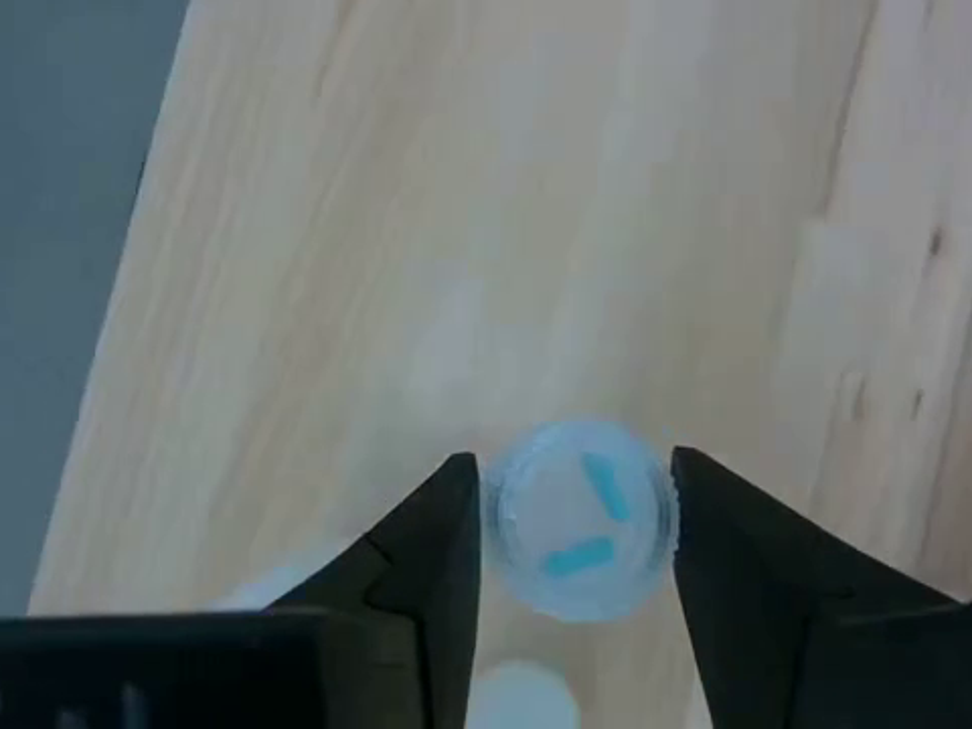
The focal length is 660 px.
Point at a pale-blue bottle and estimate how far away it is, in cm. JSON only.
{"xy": [580, 519], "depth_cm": 10.6}
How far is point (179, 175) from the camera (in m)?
0.201
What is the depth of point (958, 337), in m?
0.313
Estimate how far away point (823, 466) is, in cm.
31.6
